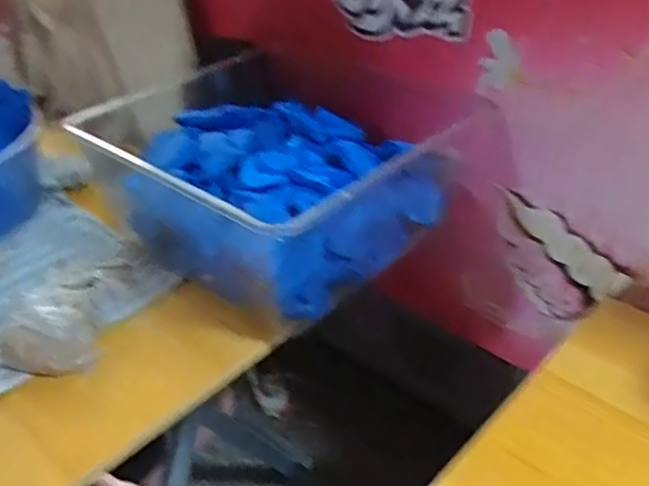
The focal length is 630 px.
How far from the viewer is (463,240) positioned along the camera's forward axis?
2.813 ft

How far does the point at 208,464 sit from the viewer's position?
3.738 feet

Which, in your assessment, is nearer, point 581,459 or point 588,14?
point 581,459

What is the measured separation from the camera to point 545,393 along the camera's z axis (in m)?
0.55

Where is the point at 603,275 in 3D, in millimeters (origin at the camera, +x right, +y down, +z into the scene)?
(290, 34, 655)

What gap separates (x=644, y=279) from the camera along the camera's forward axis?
0.62 metres

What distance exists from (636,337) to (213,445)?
0.77 metres

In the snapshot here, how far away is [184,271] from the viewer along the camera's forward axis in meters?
0.70

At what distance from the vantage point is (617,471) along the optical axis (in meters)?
0.52

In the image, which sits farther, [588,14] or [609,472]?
[588,14]

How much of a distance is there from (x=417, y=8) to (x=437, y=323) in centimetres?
62.5

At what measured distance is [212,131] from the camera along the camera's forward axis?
720 millimetres

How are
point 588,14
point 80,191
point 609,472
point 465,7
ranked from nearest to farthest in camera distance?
point 609,472 → point 588,14 → point 465,7 → point 80,191

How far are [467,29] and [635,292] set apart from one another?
0.33 meters

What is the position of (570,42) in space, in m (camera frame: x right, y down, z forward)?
(0.235, -0.192, 0.601)

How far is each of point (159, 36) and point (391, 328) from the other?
26.34 inches

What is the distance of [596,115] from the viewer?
60.7 centimetres

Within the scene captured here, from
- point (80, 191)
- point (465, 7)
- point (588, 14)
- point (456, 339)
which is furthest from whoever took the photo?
point (456, 339)

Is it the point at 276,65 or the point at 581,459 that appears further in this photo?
the point at 276,65

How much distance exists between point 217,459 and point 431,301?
0.49 metres

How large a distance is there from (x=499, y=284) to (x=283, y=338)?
367 mm

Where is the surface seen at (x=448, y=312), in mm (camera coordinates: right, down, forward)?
(232, 130, 1175)

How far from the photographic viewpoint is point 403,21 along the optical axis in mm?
739
